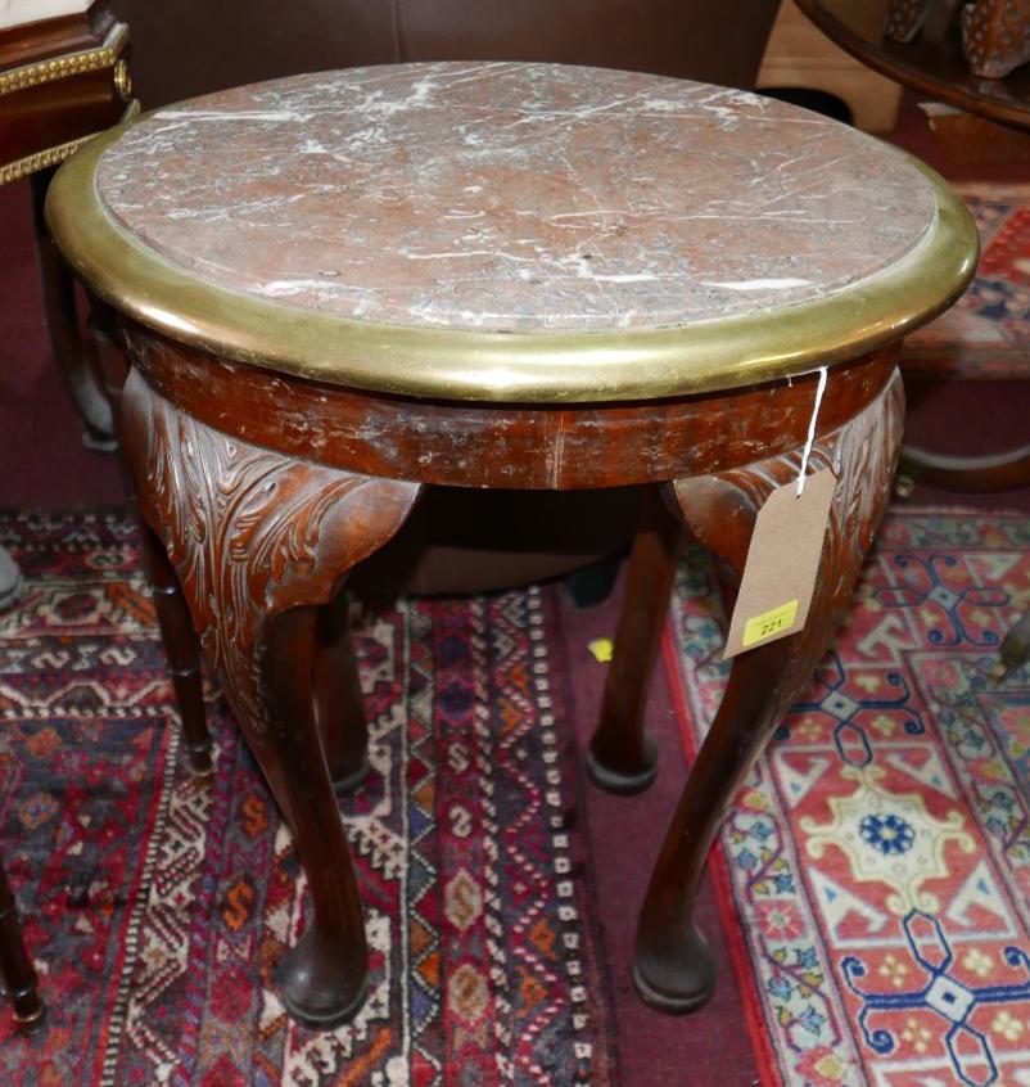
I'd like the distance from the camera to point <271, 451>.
Looks like 101.0 centimeters.
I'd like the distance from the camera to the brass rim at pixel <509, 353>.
Looks like 90.6 centimeters.
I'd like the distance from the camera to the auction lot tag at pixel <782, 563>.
Looks like 104.0 centimeters.
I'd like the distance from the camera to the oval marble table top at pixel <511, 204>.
Looks like 104.6 centimeters.
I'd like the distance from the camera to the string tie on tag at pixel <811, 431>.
Looks like 100.7 centimeters.
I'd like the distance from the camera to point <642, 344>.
Looks like 91.5 centimeters.
